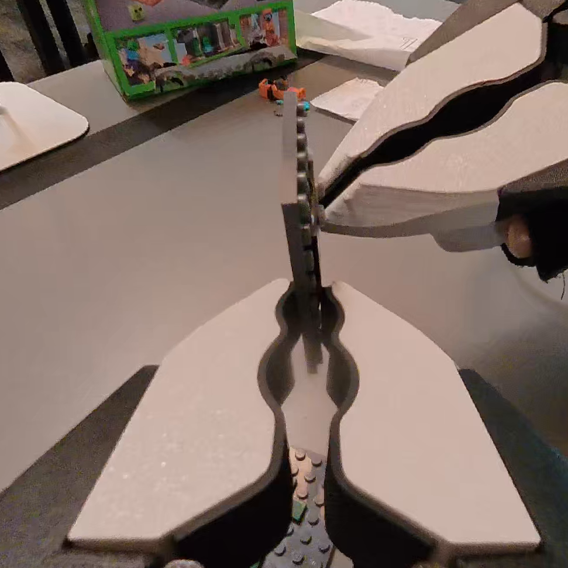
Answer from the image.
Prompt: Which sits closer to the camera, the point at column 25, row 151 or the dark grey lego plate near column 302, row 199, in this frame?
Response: the dark grey lego plate near column 302, row 199

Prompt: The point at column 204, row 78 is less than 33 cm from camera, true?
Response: no

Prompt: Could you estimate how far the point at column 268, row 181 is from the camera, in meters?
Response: 0.381 m

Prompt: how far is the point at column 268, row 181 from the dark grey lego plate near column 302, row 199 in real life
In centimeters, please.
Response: 28.6 cm

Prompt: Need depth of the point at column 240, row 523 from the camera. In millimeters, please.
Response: 65 mm

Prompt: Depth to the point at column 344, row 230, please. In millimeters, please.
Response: 154 mm

